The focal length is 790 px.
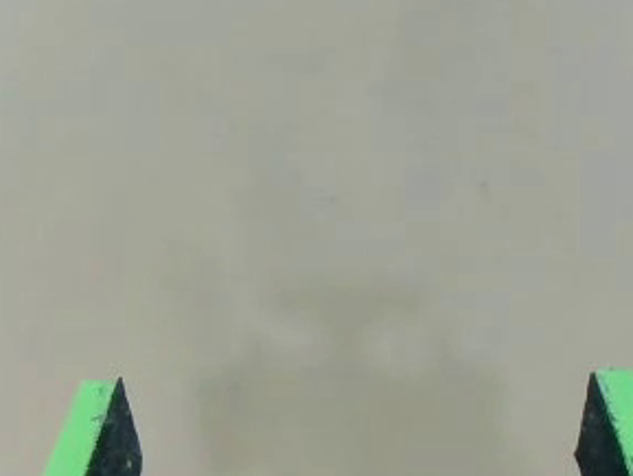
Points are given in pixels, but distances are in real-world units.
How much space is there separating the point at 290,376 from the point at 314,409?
2.3cm

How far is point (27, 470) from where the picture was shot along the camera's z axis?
0.439 m

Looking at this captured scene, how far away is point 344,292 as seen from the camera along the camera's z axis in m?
0.452

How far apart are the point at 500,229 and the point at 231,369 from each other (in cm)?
17.5

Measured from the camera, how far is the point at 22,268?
456mm

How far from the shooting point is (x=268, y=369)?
1.464ft

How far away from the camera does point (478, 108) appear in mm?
467

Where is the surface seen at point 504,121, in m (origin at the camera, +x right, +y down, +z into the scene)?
(0.113, -0.069, 0.465)

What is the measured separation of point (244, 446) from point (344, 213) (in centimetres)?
14.5

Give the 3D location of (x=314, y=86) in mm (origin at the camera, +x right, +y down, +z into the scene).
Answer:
(-2, -90, 470)

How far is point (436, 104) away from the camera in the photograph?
0.467 metres

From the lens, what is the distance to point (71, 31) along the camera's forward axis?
0.478m

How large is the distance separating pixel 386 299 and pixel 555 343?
0.334 feet

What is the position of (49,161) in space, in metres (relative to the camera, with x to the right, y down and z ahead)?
(-0.163, -0.045, 0.466)

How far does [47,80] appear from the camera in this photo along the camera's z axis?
474 mm

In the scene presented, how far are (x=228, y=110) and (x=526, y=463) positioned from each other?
271mm

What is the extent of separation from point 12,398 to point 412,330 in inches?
9.43

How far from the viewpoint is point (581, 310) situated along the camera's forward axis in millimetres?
448
